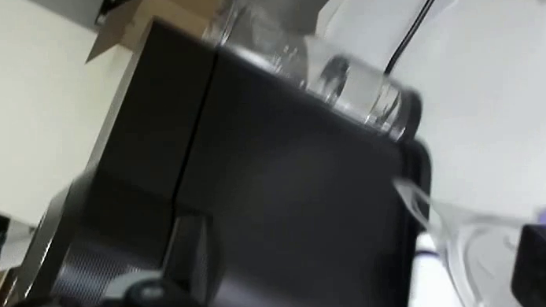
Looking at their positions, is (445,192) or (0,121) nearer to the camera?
(445,192)

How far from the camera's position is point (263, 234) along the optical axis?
1.588 ft

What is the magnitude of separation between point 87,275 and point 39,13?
5.528 feet

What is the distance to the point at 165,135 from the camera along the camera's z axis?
490 mm

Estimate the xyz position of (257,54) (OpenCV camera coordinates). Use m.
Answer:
(-0.017, -0.104, 0.611)

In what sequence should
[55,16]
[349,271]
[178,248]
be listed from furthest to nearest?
[55,16] > [349,271] > [178,248]

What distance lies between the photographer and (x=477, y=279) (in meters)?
0.456

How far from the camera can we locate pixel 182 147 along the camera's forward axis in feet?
1.612

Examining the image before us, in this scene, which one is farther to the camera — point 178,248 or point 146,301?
point 178,248

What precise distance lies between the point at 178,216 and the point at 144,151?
6.3 cm

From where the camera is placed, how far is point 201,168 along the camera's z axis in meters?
0.488

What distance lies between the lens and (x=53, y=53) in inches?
76.46

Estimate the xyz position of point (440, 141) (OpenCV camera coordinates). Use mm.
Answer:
(163, -12, 571)

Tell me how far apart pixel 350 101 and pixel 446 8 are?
0.569 feet

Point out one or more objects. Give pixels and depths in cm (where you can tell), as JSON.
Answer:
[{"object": "clear cylinder", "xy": [354, 89]}, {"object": "tall black box", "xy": [289, 219], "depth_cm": 50.2}]

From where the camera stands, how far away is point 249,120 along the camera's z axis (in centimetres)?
53.2

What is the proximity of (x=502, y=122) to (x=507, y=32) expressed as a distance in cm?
10.0

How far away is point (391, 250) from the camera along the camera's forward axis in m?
0.530
